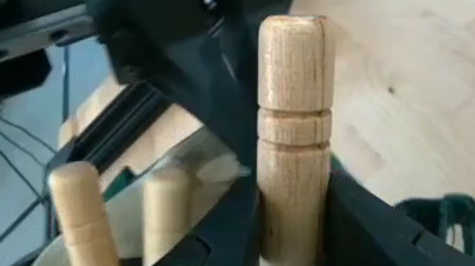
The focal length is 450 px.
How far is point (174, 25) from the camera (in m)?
0.14
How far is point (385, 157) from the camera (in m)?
0.27
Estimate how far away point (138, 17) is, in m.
0.13
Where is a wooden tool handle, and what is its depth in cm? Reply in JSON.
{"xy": [297, 42], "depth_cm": 9.0}
